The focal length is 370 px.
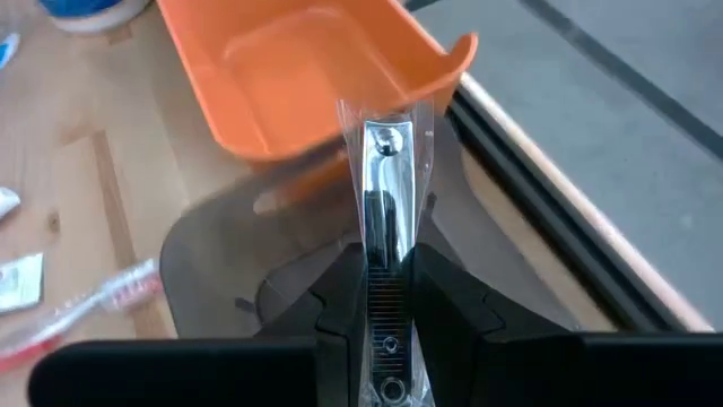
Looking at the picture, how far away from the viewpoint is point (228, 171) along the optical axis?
263mm

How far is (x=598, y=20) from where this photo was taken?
143.4 centimetres

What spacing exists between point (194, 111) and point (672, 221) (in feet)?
4.215

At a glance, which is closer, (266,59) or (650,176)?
(266,59)

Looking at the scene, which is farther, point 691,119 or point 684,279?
point 691,119

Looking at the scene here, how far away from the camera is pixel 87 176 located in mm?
271

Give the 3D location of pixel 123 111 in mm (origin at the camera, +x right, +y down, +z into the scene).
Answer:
(-193, -76, 299)

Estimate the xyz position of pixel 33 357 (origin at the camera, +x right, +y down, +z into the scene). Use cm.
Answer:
(-19.3, 9.1, 21.5)

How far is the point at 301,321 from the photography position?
0.063 m

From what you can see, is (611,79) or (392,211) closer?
(392,211)

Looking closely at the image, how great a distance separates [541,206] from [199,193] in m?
0.221

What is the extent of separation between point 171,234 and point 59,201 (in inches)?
7.06

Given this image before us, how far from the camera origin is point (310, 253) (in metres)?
0.230

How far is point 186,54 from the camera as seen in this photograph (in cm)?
20.8

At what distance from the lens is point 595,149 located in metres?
1.175

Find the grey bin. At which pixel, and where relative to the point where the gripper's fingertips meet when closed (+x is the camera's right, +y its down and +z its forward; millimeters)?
(220, 271), offset (-74, 12, 59)

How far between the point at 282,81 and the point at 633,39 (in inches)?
64.00

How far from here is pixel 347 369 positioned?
0.061 meters

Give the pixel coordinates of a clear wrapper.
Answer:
(385,198)
